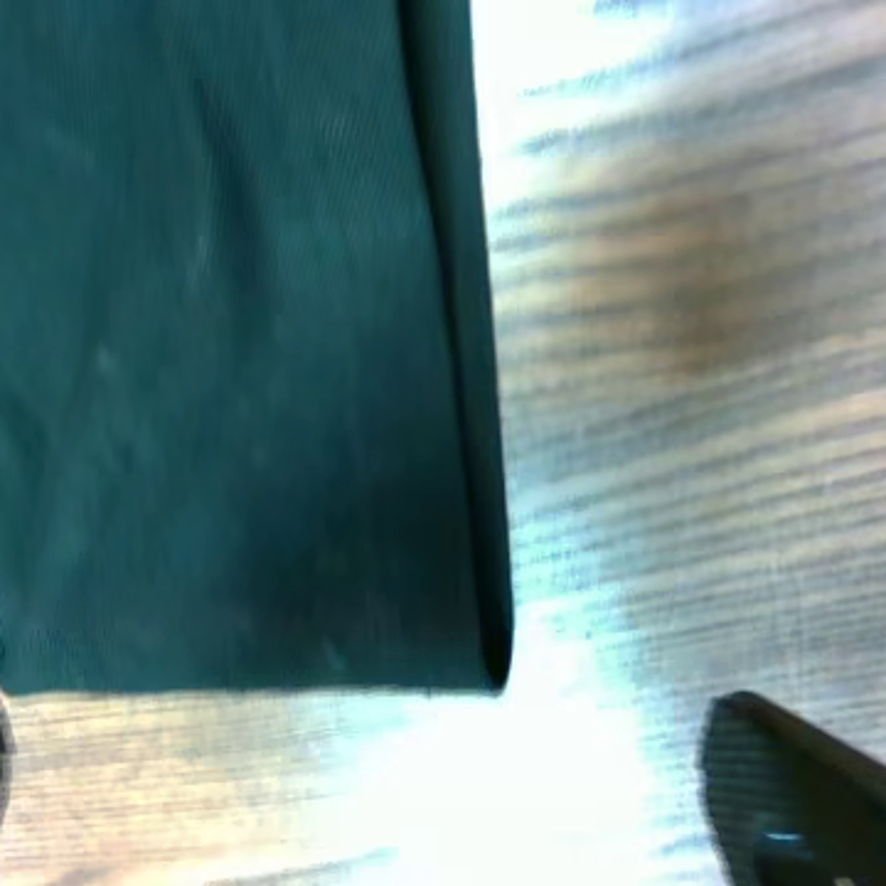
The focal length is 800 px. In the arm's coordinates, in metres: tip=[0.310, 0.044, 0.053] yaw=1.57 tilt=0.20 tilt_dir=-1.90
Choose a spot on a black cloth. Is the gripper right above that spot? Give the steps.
Black cloth: at (23, 407)
Going straight down, the gripper lands at: (416, 510)
Gap right in the picture ≈ -0.082 m
Gap up in the picture ≈ 0.014 m
Picture right, in the arm's axes = (cos(yaw), sin(yaw)) = (cos(1.57), sin(1.57)) = (0.001, 1.000)
Picture up, in the arm's axes = (-sin(yaw), cos(yaw)) = (-1.000, 0.001)
Move = gap right * picture right + gap up * picture up = -0.082 * (0.001, 1.000) + 0.014 * (-1.000, 0.001) = (-0.014, -0.082) m
Goal = tip + move = (0.310, 0.044) + (-0.014, -0.082) = (0.296, -0.038) m
Length of the move = sqrt((-0.014)^2 + (-0.082)^2) = 0.083 m
Lined up (within 0.02 m)? 0.083 >= 0.02, so no
